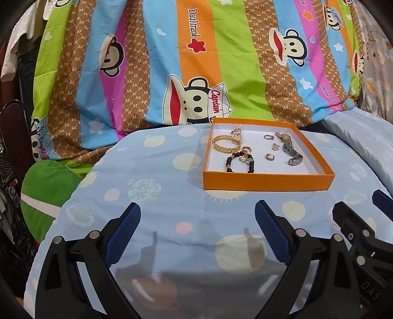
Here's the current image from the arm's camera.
* **farther of point x=173, y=83 and the pale blue bedsheet at x=152, y=186:** Point x=173, y=83.
* **distance from camera to the orange tray at x=267, y=181:** 18.1 cm.
* **sensor-to-point x=142, y=253 distance:** 13.3 cm.
* **depth of point x=256, y=82:** 42.3 cm.
* **true distance the pale blue bedsheet at x=152, y=186 to point x=154, y=176:** 2.5 cm.
* **point x=156, y=188 z distance from camera:** 21.5 cm.
* **point x=156, y=188–the orange tray at x=267, y=181 distance:** 15.8 cm.
